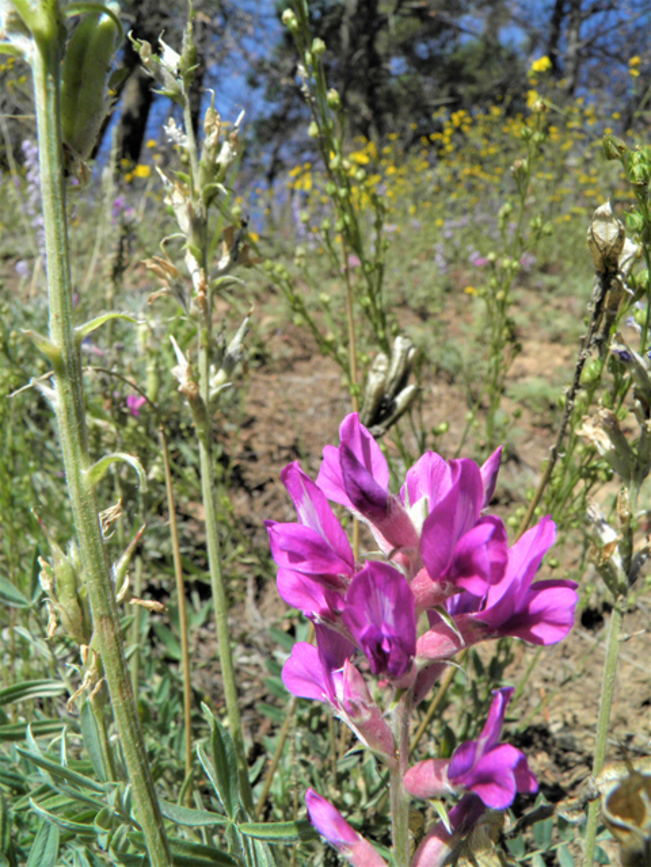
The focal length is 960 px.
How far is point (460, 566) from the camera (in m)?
0.120
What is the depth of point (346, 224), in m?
0.237
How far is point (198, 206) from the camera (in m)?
0.176
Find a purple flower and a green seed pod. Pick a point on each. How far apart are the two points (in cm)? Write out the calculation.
Purple flower: at (509, 604), depth ≈ 12.2 cm
Green seed pod: at (87, 80), depth ≈ 11.8 cm
Difference in the image plane ≈ 8.4 cm
Depth difference = 12.2 − 11.8 = 0.4 cm
Distance = √(difference in the image plane² + depth difference²) = √(8.4² + 0.4²) = 8.4 cm
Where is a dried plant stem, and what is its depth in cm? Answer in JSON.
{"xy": [217, 569], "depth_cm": 17.6}
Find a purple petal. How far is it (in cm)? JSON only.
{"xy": [383, 618], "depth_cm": 11.8}
